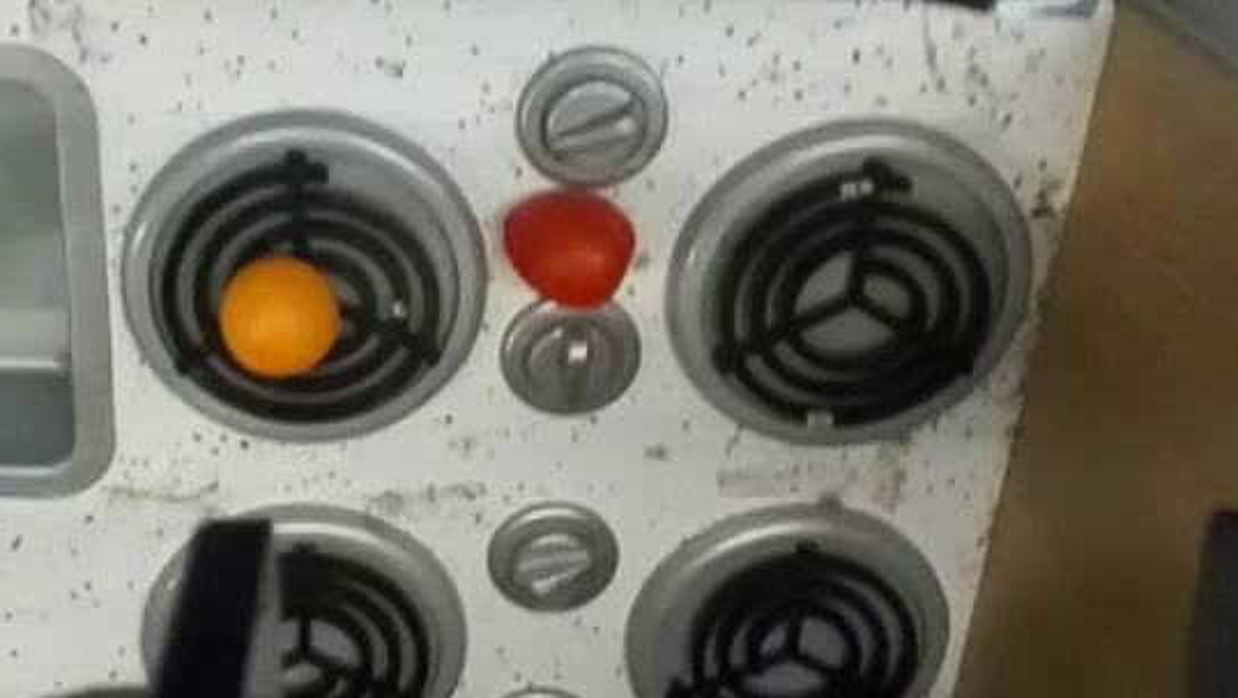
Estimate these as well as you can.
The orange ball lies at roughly 598 millimeters from the camera.
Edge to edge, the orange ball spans 42 millimeters.
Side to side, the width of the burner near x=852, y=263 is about 129 millimeters.
